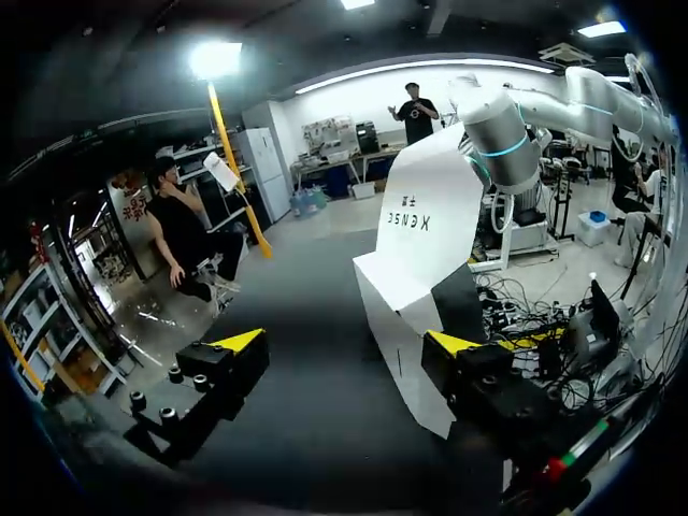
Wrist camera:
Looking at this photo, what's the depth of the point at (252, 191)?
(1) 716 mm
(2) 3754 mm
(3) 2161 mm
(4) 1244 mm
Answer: 2
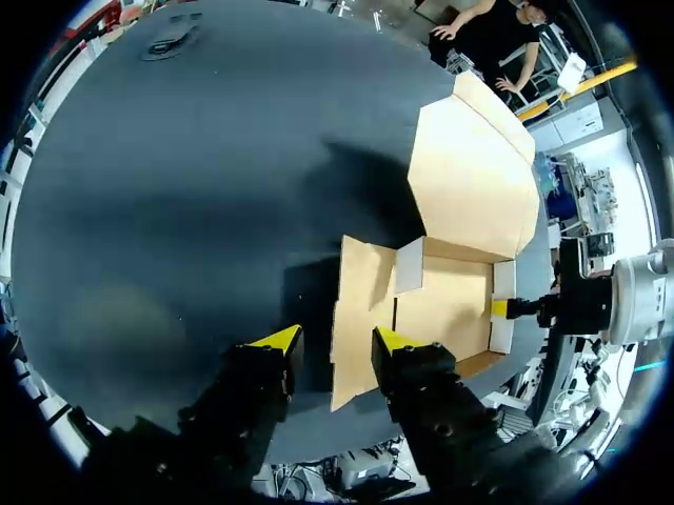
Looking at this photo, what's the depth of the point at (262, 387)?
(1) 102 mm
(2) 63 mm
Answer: 2
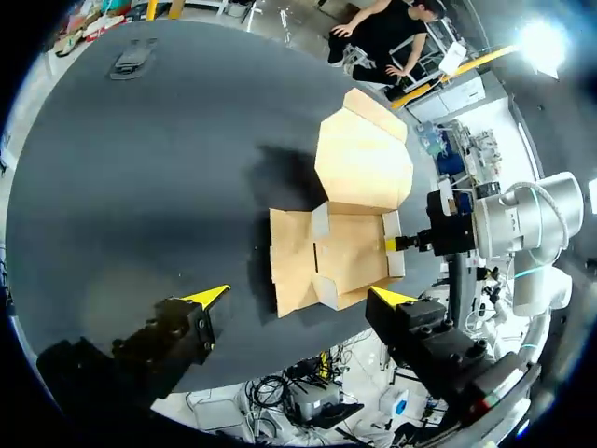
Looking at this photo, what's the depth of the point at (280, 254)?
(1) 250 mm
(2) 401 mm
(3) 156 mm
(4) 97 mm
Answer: 1
